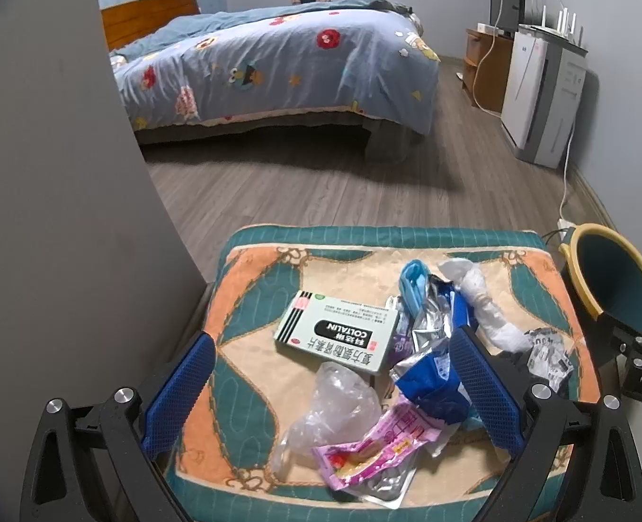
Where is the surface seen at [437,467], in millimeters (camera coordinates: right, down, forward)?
(113, 210, 222)

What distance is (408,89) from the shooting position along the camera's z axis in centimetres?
73.7

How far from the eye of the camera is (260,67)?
0.840m

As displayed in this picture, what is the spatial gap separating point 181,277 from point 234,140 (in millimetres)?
924

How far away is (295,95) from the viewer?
86.8cm

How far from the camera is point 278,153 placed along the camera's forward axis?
1091 mm

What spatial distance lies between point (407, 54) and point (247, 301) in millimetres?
809

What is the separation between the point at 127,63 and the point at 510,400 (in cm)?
198.8

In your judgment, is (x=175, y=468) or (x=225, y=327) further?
(x=225, y=327)

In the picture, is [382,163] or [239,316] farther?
[382,163]

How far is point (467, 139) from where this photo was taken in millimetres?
1128

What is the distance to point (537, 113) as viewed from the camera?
835mm

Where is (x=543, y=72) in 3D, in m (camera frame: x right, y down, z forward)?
(0.850, -0.723, 0.694)

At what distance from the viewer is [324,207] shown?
0.854m

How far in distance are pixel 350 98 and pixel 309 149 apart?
31.9 cm

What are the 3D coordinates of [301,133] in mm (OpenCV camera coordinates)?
(-90, -553, 1189)

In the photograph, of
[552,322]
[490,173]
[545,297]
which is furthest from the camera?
[490,173]

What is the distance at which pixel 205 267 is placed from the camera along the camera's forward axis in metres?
0.735

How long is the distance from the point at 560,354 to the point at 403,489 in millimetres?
218

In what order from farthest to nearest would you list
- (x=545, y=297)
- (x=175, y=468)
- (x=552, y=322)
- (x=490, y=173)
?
(x=490, y=173)
(x=545, y=297)
(x=552, y=322)
(x=175, y=468)

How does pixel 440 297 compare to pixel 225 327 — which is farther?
pixel 225 327

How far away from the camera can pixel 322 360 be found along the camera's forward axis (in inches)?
12.57

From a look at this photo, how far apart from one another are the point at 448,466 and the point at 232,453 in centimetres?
22.1
